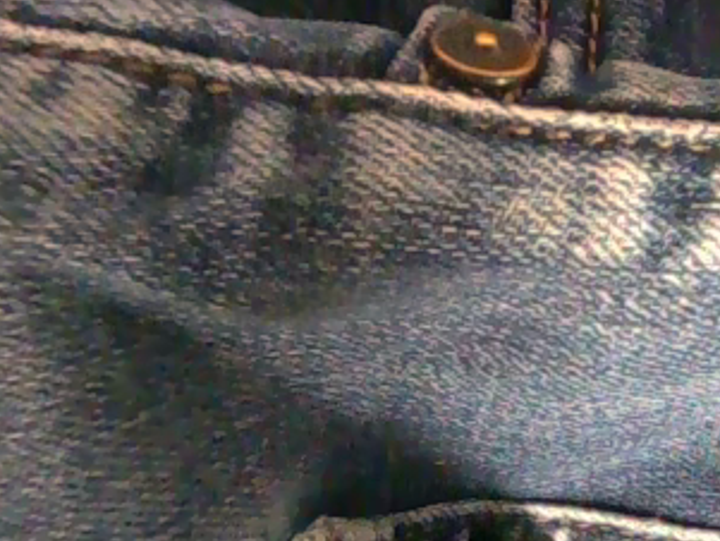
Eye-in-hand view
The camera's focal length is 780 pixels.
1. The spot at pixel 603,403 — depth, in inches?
I'd say 3.7 inches.
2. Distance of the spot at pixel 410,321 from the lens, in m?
About 0.091 meters from the camera.
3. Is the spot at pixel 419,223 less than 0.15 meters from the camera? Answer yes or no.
yes
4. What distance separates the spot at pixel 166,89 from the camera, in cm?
I'd say 8.9 centimeters.
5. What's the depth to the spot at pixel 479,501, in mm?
100 millimeters, roughly.
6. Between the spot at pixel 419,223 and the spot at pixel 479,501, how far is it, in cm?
I'd say 3.9 centimeters.
